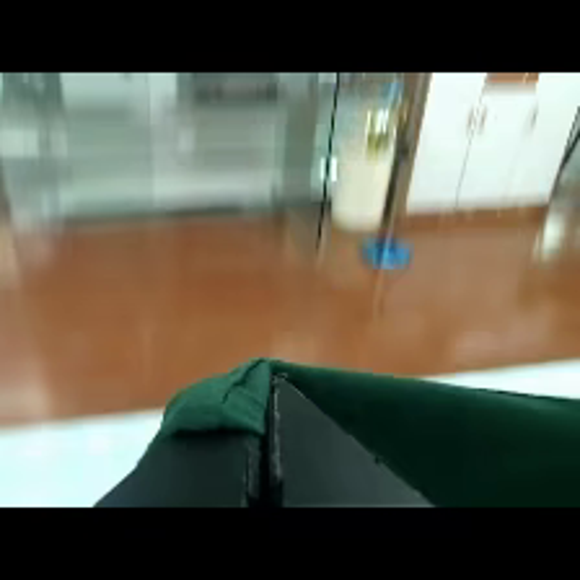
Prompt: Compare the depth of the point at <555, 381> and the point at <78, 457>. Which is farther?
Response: point at <555, 381>

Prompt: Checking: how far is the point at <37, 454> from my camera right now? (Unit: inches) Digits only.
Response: 34.3

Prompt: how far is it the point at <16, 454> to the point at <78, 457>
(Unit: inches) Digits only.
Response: 3.4

